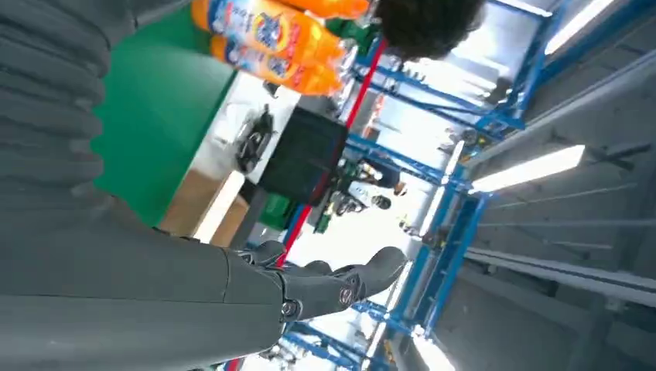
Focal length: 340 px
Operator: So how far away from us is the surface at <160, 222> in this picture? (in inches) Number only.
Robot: 30.9
